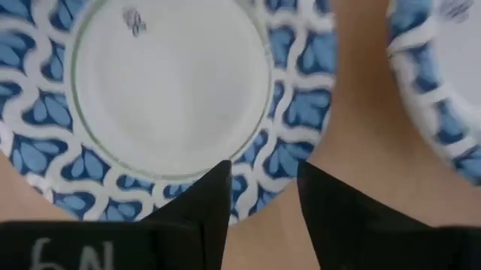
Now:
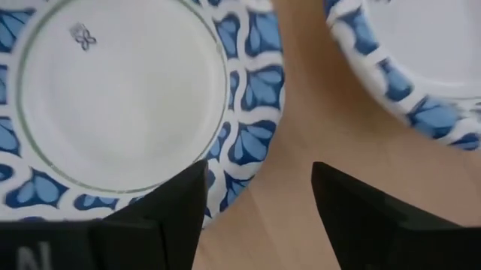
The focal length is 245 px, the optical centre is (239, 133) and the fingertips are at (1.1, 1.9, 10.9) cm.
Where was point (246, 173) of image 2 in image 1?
[278, 187]
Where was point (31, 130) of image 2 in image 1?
[81, 107]
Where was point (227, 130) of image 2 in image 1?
[264, 138]
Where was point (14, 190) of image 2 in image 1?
[68, 164]
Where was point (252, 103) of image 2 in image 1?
[295, 122]
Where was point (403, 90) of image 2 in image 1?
[454, 135]
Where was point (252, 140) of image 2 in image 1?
[289, 158]
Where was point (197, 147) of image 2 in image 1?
[231, 146]
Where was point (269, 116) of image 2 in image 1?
[310, 138]
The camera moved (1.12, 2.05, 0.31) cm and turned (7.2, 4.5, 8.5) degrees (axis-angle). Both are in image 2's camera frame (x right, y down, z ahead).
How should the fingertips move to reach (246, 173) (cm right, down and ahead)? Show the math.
Same point in image 1: (278, 187)
Lens distortion: small
Without the rotation = (278, 187) rotated by (-7.2, -4.5, -8.5) degrees = (270, 214)
Disparity in y = 214 - 173 = 41 px
Pixels from centre = 214 - 133 = 81 px
Depth = (focal length · move down - pixels from centre · move ahead) / disparity = (245 · 2.05 - 81 · 0.31) / 41 = (502.25 - 25.11) / 41 = 477.14 / 41 = 11.6 cm
Right of the camera = (x - centre x) · depth / focal length = (246 - 239) · 11.6 / 245 = 0.3 cm
Down from the camera = (y - centre y) · depth / focal length = (173 - 133) · 11.6 / 245 = 1.9 cm
Offset = (right, down, depth) - fingertips = (0.3, 1.9, 11.6) - (1.1, 1.9, 10.9) = (-0.8, 0.0, 0.7) cm
Is that point where the fingertips would close? maybe
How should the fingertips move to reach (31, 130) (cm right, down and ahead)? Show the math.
Same point in image 1: (81, 107)
Lens distortion: small
Without the rotation = (81, 107) rotated by (-7.2, -4.5, -8.5) degrees = (52, 164)
Disparity in y = 164 - 130 = 34 px
Pixels from centre = 164 - 133 = 31 px
Depth = (focal length · move down - pixels from centre · move ahead) / disparity = (245 · 2.05 - 31 · 0.31) / 34 = (502.25 - 9.61) / 34 = 492.64 / 34 = 14.5 cm
Right of the camera ≈ -12.5 cm
Down from the camera ≈ -0.2 cm
Offset = (right, down, depth) - fingertips = (-12.5, -0.2, 14.5) - (1.1, 1.9, 10.9) = (-13.6, -2.1, 3.6) cm
Is that point where the fingertips would close? no
